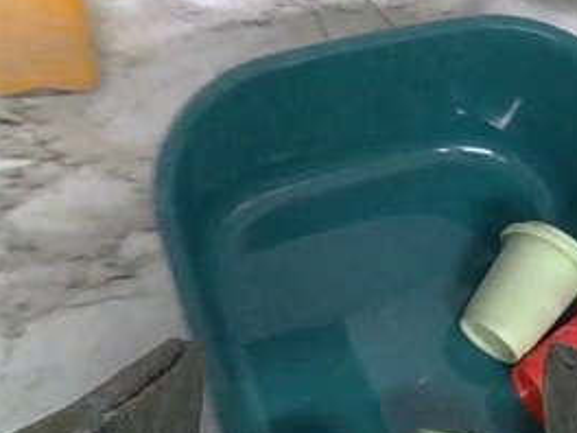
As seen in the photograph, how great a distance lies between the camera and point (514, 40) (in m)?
0.286

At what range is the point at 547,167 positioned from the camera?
1.048ft

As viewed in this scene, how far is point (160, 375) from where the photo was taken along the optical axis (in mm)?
125

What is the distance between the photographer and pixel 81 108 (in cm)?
33.0

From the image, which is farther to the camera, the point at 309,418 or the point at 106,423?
the point at 309,418

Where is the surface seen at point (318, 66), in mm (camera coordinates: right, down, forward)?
(10, -47, 271)

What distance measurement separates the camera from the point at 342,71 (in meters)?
0.278

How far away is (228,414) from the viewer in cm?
21.6

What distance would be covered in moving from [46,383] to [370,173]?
0.134 metres

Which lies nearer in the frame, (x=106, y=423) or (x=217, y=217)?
(x=106, y=423)

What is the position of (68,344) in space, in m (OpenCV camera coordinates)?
(-0.071, 0.042, 0.288)

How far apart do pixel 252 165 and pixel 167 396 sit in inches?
6.99

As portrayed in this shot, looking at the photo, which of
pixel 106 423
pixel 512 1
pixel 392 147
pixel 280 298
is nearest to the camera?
pixel 106 423

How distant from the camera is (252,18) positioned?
356 millimetres

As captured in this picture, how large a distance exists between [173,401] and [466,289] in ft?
0.631

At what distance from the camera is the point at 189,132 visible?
0.253 metres

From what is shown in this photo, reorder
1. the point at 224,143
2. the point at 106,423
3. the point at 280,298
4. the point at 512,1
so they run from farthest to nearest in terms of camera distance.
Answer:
the point at 512,1, the point at 280,298, the point at 224,143, the point at 106,423

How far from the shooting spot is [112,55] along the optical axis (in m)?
0.341

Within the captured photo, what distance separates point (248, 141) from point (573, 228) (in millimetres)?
127

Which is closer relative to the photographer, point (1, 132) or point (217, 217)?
point (217, 217)

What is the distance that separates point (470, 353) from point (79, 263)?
0.455 ft

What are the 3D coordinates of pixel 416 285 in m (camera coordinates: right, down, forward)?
(0.046, 0.025, 0.304)

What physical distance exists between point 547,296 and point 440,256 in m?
0.046
